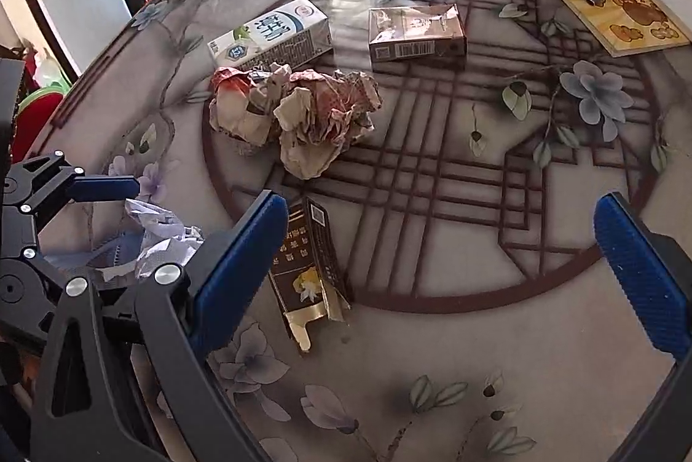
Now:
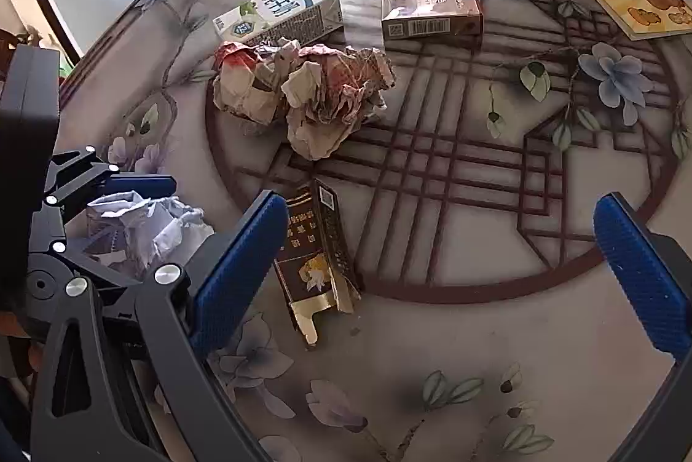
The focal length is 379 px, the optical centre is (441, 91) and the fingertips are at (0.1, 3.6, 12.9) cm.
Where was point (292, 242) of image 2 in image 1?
[286, 256]
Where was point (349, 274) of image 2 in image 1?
[340, 286]
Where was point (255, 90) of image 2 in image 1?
[249, 113]
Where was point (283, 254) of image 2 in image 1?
[277, 267]
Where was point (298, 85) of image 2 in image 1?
[290, 110]
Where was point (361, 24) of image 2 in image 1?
[350, 47]
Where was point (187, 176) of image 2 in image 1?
[186, 194]
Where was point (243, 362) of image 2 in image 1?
[241, 369]
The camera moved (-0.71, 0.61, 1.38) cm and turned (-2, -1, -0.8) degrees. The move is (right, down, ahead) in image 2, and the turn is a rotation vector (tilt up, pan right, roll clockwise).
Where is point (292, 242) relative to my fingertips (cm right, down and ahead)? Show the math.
Same point in image 1: (286, 256)
Lens distortion: too large to triangulate
Estimated depth ~ 19.2 cm
Right of the camera ~ -8.5 cm
Down from the camera ~ 8.6 cm
From the fingertips = (right, down, depth) - fingertips = (-8.5, 8.6, 19.2) - (0.1, 3.6, 12.9) = (-8.6, 5.0, 6.3) cm
Between the fingers? no
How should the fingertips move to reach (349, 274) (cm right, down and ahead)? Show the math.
Same point in image 1: (340, 286)
Lens distortion: too large to triangulate
Estimated depth ~ 17.5 cm
Right of the camera ~ -4.7 cm
Down from the camera ~ 9.4 cm
From the fingertips = (right, down, depth) - fingertips = (-4.7, 9.4, 17.5) - (0.1, 3.6, 12.9) = (-4.8, 5.8, 4.6) cm
Between the fingers? no
